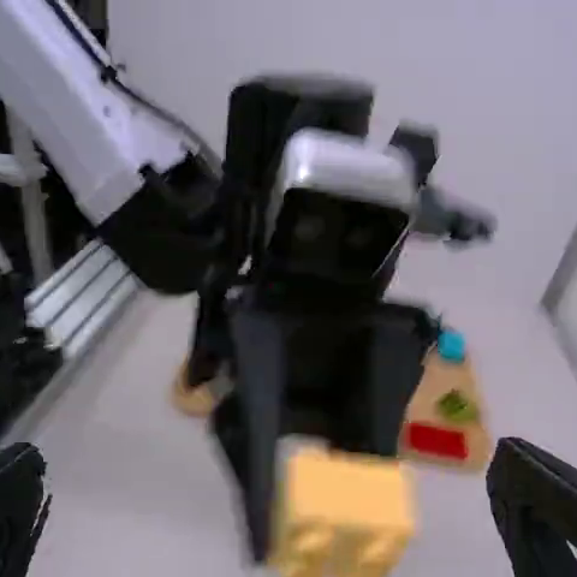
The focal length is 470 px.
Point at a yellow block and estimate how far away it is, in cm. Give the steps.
Pixel: (346, 511)
Endpoints: (275, 505), (414, 528)
Span in the image = √((414 - 275)² + (528 - 505)²) = 141 px
True span ≈ 3.5 cm
Depth = focal length · true span / span in the image = 470 · 3.5 / 141 = 11.7 cm
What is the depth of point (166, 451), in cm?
51.0
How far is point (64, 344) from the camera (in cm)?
58.4
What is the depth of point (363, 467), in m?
0.124
